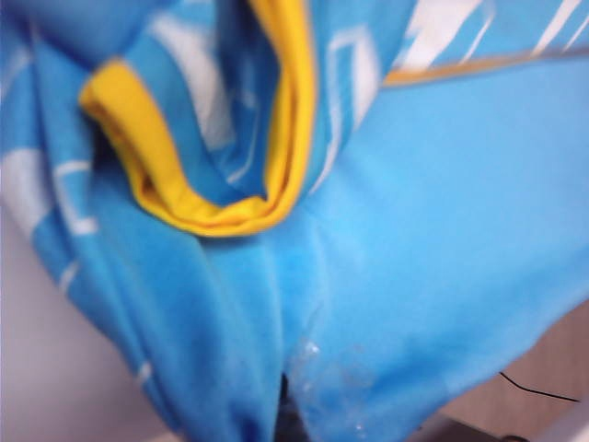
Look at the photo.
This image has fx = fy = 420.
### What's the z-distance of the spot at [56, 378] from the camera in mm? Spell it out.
One hundred nine millimetres

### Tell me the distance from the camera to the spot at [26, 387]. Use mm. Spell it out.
One hundred five millimetres

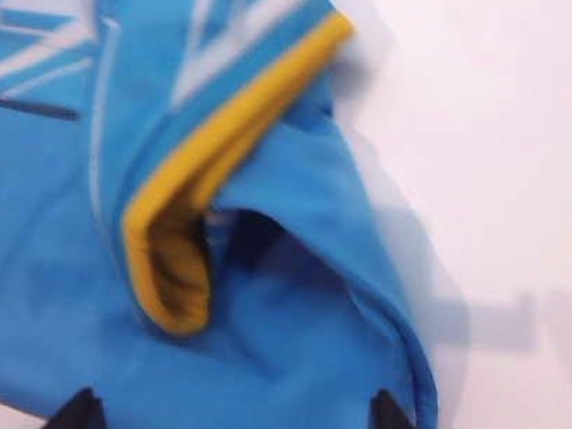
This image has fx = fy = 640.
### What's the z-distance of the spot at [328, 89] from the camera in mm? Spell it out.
Two hundred forty-five millimetres

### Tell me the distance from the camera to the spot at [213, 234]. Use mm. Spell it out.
Two hundred thirty-nine millimetres

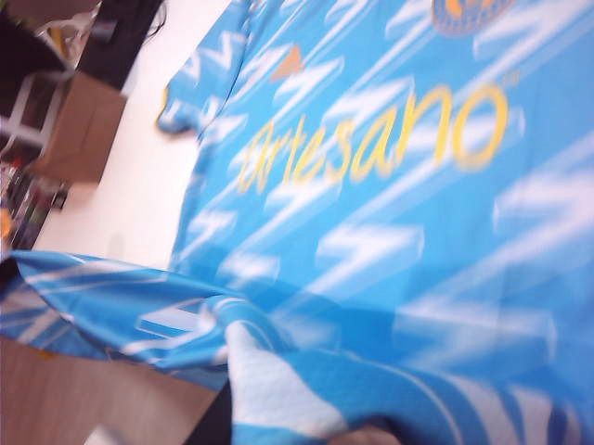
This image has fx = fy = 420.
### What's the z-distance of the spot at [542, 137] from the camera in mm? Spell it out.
Two hundred forty-three millimetres

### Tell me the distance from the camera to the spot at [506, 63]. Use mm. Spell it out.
Two hundred seventy-three millimetres

